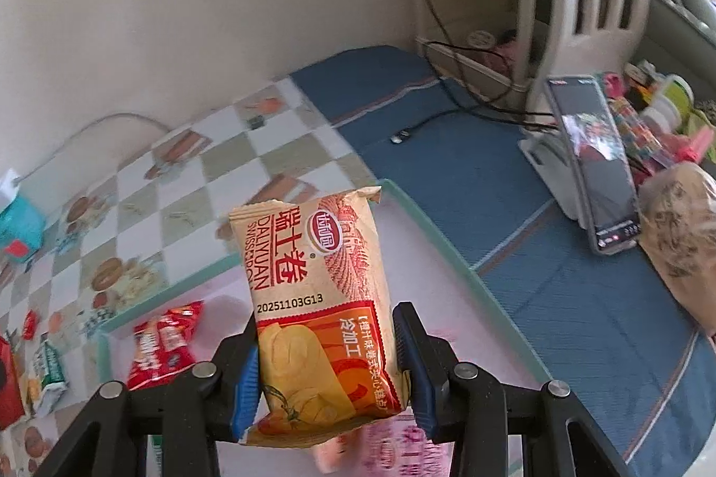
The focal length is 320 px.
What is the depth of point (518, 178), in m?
0.279
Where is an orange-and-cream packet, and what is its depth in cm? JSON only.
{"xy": [332, 376], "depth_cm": 8.5}
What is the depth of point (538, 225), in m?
0.245
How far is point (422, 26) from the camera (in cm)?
45.4
